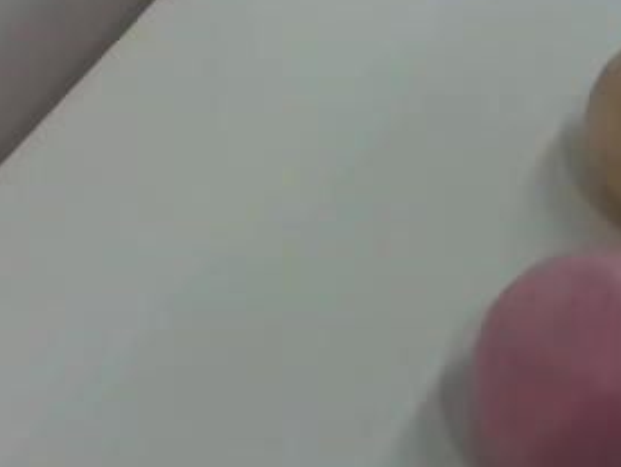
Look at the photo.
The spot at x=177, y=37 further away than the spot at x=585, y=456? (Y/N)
Y
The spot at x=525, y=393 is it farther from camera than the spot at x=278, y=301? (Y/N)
N
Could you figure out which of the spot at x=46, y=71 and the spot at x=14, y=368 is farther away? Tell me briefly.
The spot at x=46, y=71, I'd say.
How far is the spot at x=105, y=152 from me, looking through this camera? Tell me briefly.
38.3 cm from the camera.
